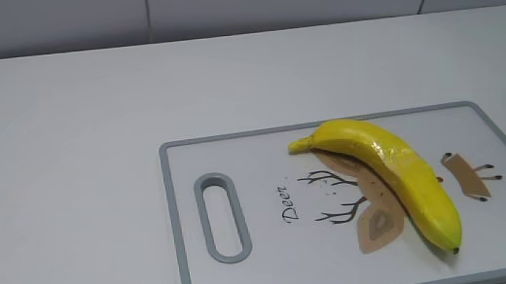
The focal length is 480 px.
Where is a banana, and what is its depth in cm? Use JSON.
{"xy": [364, 140], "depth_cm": 46.5}
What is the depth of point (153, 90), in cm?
59.3
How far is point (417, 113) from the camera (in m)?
0.533
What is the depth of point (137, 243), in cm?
43.6
